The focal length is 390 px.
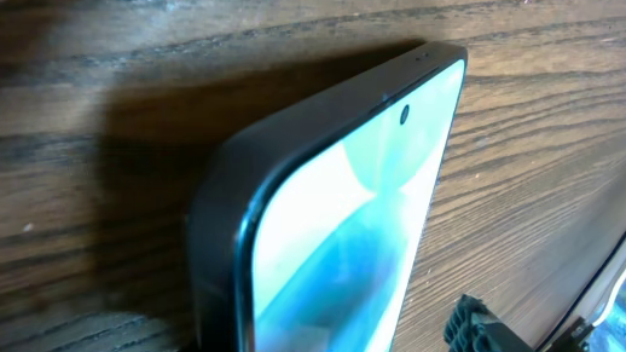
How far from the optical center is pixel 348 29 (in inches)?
2.88

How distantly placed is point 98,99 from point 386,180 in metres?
0.05

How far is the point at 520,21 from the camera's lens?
0.336ft

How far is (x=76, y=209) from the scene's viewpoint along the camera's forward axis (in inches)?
2.42

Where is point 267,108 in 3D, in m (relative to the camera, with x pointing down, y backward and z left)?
(-0.012, -0.072, 0.008)

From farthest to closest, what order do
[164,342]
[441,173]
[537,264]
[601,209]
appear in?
[601,209], [537,264], [441,173], [164,342]

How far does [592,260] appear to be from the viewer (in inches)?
13.59

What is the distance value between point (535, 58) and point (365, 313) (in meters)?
0.09

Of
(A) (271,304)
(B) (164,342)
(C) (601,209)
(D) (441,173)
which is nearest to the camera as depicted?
(A) (271,304)

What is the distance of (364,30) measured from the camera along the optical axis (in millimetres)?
75

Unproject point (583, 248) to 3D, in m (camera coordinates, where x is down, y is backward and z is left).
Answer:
(0.057, -0.293, -0.213)

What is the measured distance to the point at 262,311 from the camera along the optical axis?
6.0 cm

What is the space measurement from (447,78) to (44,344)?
0.299ft

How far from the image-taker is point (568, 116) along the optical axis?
0.15 meters

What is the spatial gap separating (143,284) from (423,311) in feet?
0.40

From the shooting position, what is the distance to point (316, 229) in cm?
6.4

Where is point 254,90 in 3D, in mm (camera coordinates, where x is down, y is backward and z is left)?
(-15, -69, 10)

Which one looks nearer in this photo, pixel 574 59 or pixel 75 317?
pixel 75 317

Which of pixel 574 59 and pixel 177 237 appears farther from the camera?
pixel 574 59

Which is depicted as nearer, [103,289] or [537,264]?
[103,289]

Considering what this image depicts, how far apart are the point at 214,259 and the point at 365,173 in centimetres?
3.0

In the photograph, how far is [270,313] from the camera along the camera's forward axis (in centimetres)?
6.2

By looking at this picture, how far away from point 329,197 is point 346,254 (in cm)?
1.7
